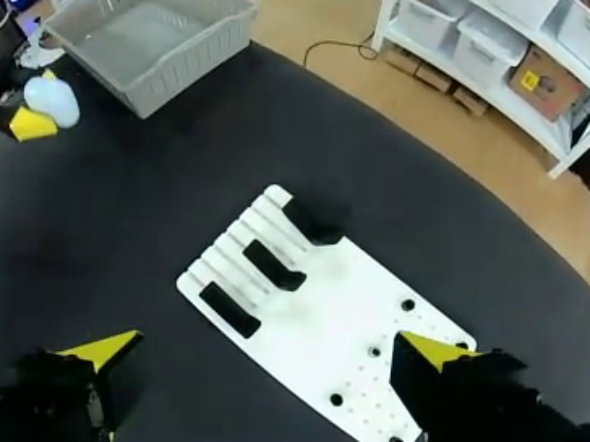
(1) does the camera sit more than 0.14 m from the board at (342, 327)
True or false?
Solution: true
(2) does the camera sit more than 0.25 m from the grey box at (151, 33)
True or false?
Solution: true
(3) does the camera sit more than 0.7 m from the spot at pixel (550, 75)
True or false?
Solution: true
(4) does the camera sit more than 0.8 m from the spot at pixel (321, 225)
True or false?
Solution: false
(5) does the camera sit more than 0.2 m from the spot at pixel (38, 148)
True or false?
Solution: true
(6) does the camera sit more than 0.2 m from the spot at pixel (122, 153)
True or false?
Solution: true
